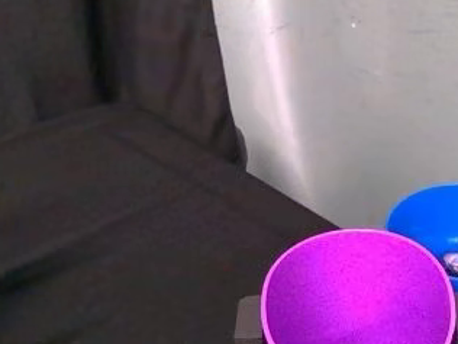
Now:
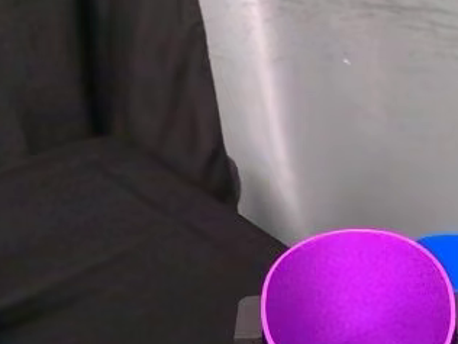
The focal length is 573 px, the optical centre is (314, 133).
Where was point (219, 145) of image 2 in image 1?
[226, 111]
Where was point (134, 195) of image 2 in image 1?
[144, 158]
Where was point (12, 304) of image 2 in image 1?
[29, 261]
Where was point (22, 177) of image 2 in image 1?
[32, 143]
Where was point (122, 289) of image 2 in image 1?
[138, 246]
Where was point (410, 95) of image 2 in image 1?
[419, 57]
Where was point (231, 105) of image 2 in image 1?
[236, 73]
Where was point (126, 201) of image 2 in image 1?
[137, 163]
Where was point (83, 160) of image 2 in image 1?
[92, 126]
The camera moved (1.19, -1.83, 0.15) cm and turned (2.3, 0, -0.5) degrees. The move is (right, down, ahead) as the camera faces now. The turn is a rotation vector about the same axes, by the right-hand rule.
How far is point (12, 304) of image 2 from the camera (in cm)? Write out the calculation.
Match in image 1: (29, 261)
Lens distortion: small
Corrected for the turn = (29, 261) rotated by (-2.3, 0, 0.5) degrees = (25, 283)
Disparity in y = 283 - 304 = -21 px
Pixels from centre = 283 - 133 = 150 px
Depth = (focal length × move down - pixels from centre × move ahead) / disparity = (573 × (-1.83) - 150 × 0.15) / (-21) = (-1048.59 - 22.5) / (-21) = -1071.09 / (-21) = 51.0 cm
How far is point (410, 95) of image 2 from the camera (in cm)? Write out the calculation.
Match in image 1: (419, 57)
Lens distortion: small
Corrected for the turn = (419, 57) rotated by (-2.3, 0, 0.5) degrees = (419, 81)
Disparity in y = 81 - 95 = -14 px
Pixels from centre = 81 - 133 = -52 px
Depth = (focal length × move down - pixels from centre × move ahead) / disparity = (573 × (-1.83) - (-52) × 0.15) / (-14) = (-1048.59 - (-7.8)) / (-14) = -1040.79 / (-14) = 74.3 cm
